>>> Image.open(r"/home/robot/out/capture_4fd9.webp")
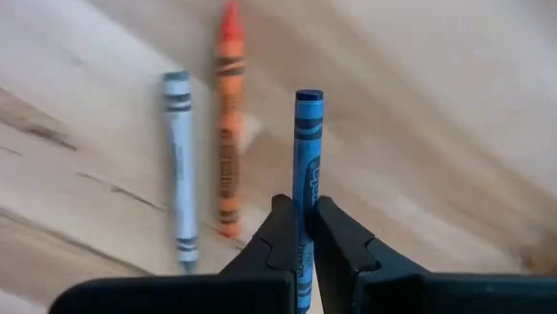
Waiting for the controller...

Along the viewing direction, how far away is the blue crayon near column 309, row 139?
Roughly 3.7 inches from the viewpoint.
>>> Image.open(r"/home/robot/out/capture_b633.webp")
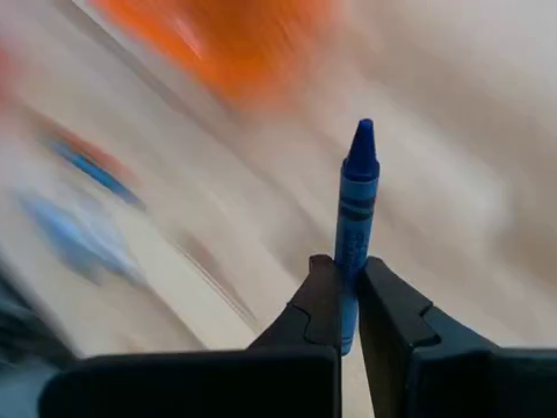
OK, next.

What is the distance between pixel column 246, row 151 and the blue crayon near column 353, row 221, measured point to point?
It comes to 8.5 inches.
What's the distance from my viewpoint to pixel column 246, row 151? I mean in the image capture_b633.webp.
Looks like 11.6 inches.
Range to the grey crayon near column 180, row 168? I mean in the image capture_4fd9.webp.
Somewhere near 5.1 inches.
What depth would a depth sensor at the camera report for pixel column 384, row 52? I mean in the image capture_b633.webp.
Roughly 10.1 inches from the viewpoint.
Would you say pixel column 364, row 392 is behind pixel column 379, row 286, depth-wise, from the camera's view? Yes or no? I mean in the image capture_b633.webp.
yes
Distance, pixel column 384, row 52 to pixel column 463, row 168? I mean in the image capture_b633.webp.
Just about 3.9 inches.
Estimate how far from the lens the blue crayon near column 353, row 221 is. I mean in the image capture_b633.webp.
I'd say 3.6 inches.
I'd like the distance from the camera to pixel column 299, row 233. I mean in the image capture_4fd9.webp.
About 3.0 inches from the camera.
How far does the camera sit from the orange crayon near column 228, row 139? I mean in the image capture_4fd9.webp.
Close to 5.1 inches.
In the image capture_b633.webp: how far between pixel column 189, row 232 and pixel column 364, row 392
It's about 7.1 inches.
